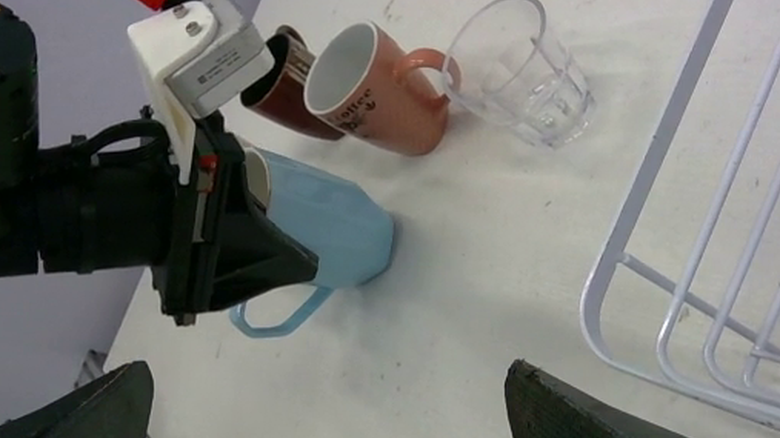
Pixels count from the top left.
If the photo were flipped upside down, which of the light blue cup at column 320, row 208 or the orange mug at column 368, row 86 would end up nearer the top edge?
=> The light blue cup.
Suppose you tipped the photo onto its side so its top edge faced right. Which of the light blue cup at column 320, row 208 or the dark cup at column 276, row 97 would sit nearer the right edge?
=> The dark cup.
